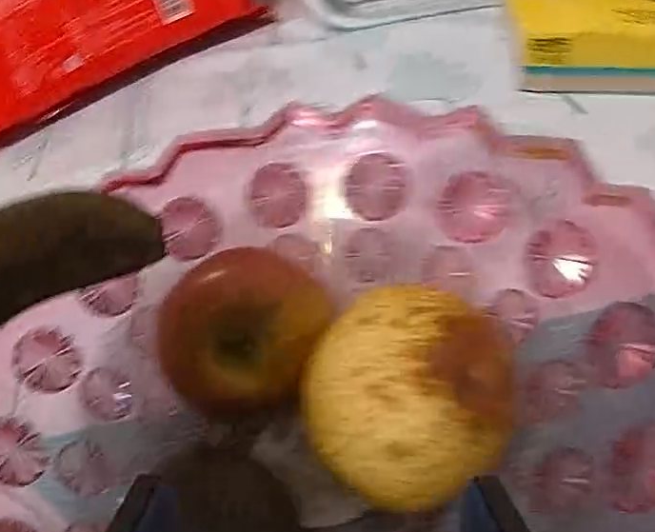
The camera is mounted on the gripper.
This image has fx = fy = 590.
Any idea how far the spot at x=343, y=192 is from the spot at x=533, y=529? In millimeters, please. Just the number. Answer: 159
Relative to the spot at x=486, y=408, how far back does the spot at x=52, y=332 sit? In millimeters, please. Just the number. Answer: 61
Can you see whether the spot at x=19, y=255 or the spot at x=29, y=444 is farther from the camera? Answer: spot at x=29, y=444
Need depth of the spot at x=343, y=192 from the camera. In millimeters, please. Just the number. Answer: 255
